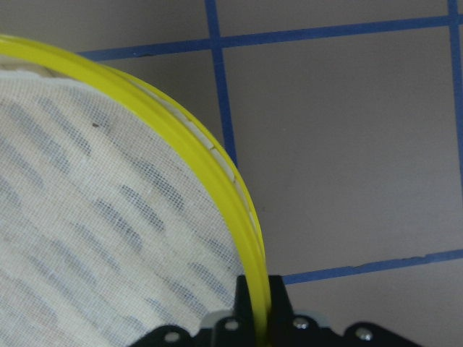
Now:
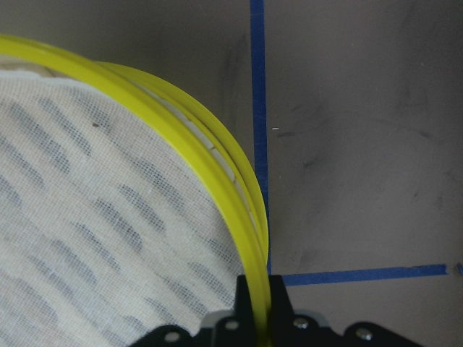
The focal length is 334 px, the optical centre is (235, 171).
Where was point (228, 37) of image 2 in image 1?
out of view
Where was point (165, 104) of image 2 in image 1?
moved
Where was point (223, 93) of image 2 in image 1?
out of view
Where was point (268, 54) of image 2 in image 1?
out of view
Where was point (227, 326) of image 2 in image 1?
on the gripper
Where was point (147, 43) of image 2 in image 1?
out of view
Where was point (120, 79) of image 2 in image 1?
moved
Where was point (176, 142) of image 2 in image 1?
moved
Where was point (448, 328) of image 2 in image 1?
out of view
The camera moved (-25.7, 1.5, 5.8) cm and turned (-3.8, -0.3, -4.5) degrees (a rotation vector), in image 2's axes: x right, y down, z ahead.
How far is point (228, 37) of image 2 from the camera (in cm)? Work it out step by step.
Same point in image 1: out of view, so can't triangulate
Estimated depth ~ 24.4 cm
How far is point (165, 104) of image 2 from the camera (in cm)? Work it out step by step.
Same point in image 1: it moved, so can't triangulate
Estimated depth ~ 13.0 cm
